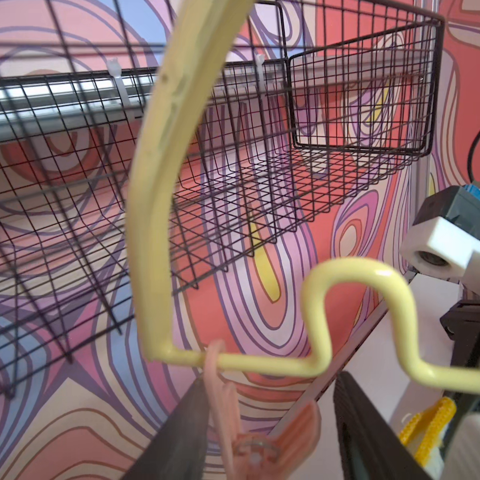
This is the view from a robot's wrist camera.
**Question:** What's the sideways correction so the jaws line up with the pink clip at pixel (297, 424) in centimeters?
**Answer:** Best guess: 0.9 centimetres right.

